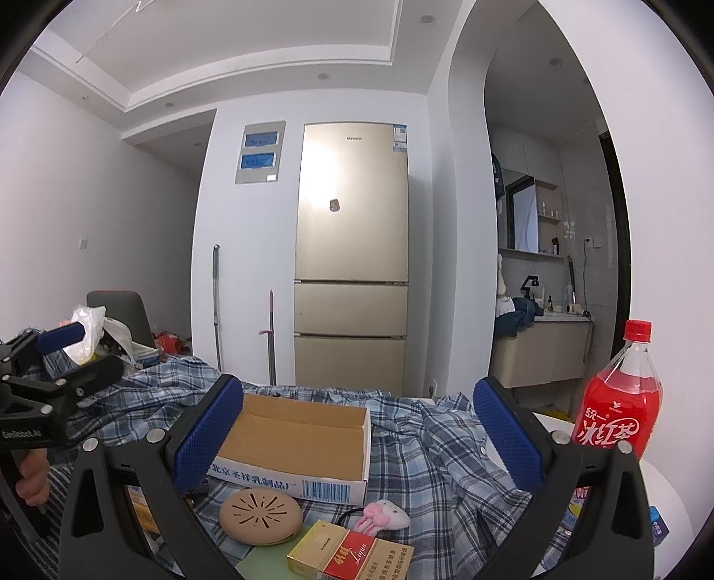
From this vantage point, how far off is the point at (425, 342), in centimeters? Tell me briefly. The estimated depth of the point at (425, 342) from the camera is 178.9 centimeters.
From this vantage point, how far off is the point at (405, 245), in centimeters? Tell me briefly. The estimated depth of the point at (405, 245) from the camera is 122.9 centimeters.
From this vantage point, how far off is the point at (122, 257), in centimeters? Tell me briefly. The estimated depth of the point at (122, 257) from the camera is 207.3 centimeters.
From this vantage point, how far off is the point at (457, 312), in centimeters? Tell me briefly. The estimated depth of the point at (457, 312) from the camera is 132.4 centimeters.
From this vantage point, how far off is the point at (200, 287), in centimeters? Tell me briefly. The estimated depth of the point at (200, 287) from the camera is 175.6 centimeters.
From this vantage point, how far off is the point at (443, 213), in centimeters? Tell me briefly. The estimated depth of the point at (443, 213) from the camera is 150.2 centimeters.
